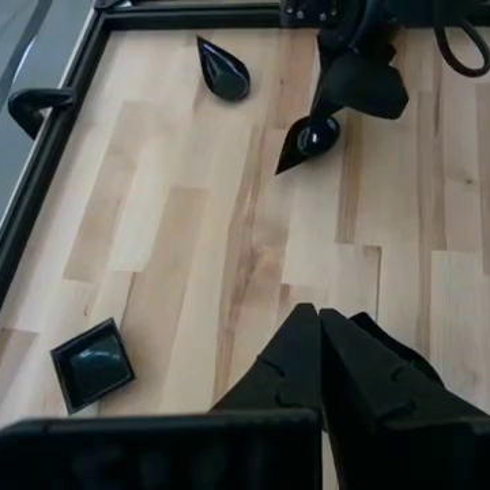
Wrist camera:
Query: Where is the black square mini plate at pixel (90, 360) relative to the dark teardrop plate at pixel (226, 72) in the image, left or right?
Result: left
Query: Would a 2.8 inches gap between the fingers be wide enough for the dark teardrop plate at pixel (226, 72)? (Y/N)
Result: Y
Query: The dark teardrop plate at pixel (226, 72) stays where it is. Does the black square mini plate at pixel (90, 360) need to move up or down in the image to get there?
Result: up
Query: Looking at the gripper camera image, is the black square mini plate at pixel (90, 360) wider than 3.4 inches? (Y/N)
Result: N
